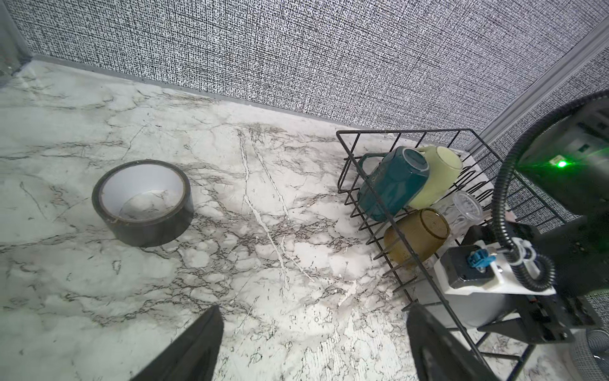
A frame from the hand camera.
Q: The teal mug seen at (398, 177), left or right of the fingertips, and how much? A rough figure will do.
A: 5 in to the right
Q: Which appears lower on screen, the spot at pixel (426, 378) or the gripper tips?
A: the spot at pixel (426, 378)
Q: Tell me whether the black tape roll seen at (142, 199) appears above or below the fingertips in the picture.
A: above
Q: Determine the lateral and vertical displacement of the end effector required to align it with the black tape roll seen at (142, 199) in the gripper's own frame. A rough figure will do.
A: 9 in to the left; 2 in down
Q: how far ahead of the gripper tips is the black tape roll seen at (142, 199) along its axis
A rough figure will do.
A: approximately 8 in
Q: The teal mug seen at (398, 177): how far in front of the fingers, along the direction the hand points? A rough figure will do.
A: approximately 9 in
